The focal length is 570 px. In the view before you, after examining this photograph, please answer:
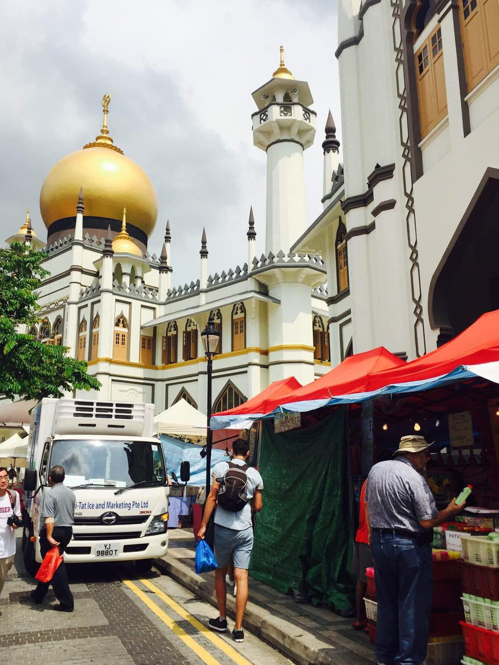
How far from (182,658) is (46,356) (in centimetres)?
1479

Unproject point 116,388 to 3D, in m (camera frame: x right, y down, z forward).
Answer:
(-6.89, 2.92, 29.54)

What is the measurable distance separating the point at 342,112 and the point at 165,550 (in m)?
9.67

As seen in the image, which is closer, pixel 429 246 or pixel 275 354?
pixel 429 246

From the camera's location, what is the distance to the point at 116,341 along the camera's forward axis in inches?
1188

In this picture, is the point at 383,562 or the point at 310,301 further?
the point at 310,301

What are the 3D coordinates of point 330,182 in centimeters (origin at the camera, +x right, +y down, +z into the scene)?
(244, -449, 1711)

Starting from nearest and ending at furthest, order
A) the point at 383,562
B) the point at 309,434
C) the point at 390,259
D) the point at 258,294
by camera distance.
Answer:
the point at 383,562
the point at 309,434
the point at 390,259
the point at 258,294

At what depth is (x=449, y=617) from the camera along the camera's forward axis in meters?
4.68

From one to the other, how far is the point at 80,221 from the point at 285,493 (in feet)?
95.6

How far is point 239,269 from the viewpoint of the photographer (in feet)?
90.9

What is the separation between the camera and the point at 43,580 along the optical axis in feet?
20.9

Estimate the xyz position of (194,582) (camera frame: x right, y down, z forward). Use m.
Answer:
(-0.76, 3.45, 7.91)

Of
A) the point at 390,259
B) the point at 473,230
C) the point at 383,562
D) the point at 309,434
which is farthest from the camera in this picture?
the point at 390,259

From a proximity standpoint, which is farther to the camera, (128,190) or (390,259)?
(128,190)

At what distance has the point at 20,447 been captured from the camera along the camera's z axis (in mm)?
19976

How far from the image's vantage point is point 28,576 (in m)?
8.92

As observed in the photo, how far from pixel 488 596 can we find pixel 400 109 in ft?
29.8

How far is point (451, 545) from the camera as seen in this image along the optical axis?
4930 mm

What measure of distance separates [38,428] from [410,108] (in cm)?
863

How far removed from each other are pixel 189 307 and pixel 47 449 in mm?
20829

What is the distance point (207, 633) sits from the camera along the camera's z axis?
228 inches

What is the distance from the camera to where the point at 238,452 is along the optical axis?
6.11 m
